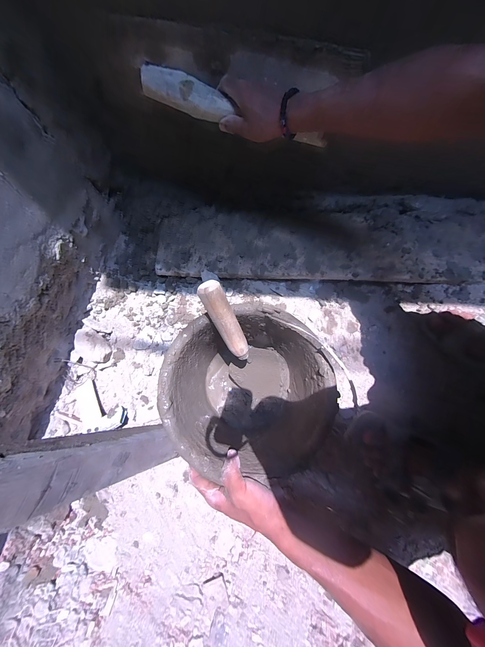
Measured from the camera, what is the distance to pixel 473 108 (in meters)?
0.259

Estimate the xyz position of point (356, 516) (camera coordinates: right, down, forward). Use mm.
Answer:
(207, 350, 432)

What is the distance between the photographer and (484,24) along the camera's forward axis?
0.374 metres

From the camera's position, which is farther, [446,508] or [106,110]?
[106,110]

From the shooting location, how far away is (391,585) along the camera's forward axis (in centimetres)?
26.5

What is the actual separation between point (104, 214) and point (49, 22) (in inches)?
10.40

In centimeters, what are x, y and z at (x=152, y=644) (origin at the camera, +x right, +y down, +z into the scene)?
(-15.3, 54.5, 40.5)

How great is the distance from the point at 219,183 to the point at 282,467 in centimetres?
63.1

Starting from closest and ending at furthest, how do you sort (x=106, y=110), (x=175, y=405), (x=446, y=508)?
1. (x=175, y=405)
2. (x=446, y=508)
3. (x=106, y=110)

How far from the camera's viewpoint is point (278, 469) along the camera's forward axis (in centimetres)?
32.6

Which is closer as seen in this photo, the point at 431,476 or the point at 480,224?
the point at 431,476

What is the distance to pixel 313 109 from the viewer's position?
327 mm

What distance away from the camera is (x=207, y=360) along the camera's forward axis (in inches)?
18.56

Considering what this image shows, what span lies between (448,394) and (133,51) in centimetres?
78.8

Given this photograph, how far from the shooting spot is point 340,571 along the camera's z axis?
10.66 inches

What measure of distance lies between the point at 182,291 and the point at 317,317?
0.317 m

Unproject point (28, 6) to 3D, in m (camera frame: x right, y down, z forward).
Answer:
(-0.275, -0.408, 0.306)

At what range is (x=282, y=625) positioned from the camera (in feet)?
1.352

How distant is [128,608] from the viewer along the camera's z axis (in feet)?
1.377

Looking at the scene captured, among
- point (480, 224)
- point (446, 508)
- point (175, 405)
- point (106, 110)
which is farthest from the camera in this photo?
point (480, 224)

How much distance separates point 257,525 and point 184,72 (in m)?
0.658

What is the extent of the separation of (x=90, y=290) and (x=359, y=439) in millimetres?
644

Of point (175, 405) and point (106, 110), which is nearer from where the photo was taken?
point (175, 405)
